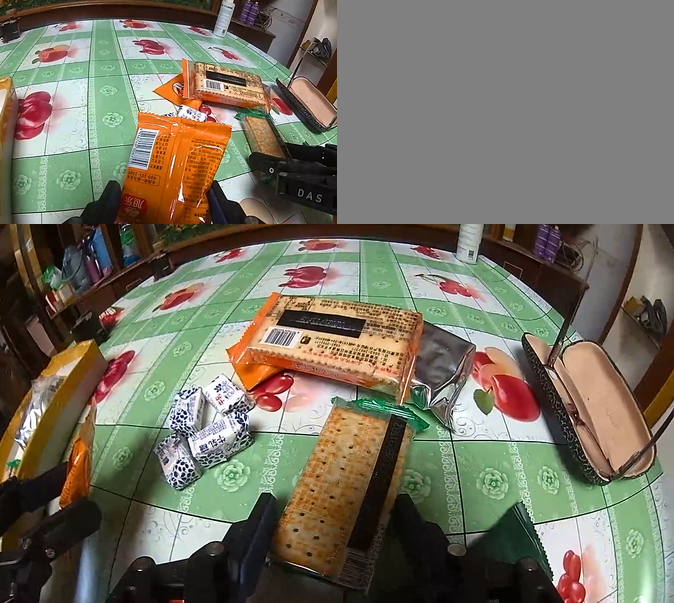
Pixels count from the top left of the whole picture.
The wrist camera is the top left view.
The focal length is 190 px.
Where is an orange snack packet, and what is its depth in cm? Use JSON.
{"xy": [174, 173], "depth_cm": 11.2}
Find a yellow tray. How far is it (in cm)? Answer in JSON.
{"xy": [3, 112], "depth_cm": 12.8}
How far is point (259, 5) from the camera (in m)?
1.216
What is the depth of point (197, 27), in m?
0.590
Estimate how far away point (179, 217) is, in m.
0.104
